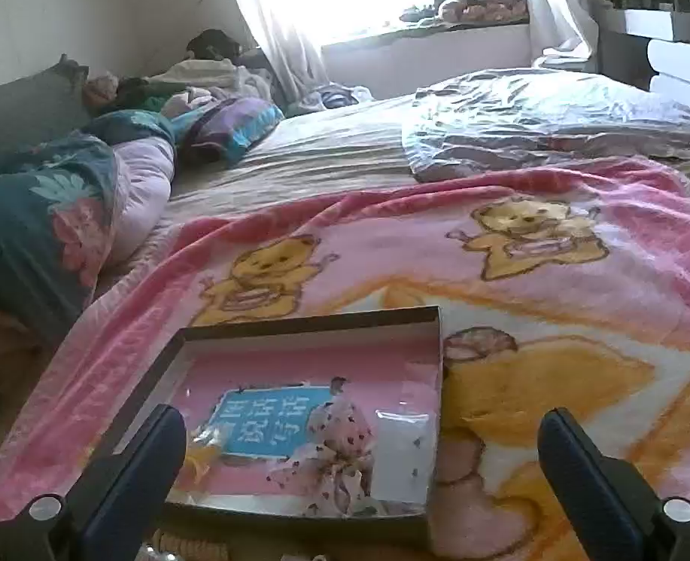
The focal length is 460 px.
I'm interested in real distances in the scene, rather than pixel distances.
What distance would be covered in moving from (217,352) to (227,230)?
0.31 m

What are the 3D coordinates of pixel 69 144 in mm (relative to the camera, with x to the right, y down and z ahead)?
(-575, -284, 811)

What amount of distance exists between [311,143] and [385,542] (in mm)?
1186

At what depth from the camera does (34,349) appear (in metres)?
0.66

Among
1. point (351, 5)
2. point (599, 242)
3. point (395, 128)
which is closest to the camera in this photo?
point (599, 242)

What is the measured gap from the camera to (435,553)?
0.26m

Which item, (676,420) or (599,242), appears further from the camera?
(599,242)

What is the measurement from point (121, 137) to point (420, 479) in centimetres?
111.6

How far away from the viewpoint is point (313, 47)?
8.333 feet

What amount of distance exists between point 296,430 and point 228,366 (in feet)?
0.47

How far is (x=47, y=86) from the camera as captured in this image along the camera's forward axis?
5.422 feet

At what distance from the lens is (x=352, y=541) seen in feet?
0.91

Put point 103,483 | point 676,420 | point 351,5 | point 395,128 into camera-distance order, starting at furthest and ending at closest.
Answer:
point 351,5 > point 395,128 > point 676,420 > point 103,483

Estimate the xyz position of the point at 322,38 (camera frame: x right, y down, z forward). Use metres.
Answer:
(-0.154, -1.550, 2.670)

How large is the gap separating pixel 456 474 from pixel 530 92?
1299 mm

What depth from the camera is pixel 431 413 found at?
36.3 cm

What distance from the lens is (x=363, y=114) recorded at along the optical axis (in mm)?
1483

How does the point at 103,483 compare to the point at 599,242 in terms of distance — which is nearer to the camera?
the point at 103,483

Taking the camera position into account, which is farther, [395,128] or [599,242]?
[395,128]

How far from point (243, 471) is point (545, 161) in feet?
2.31

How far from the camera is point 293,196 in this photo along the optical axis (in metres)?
0.96

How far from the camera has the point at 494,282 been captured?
19.93 inches

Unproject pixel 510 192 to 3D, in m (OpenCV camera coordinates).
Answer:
(0.258, -0.138, 0.682)
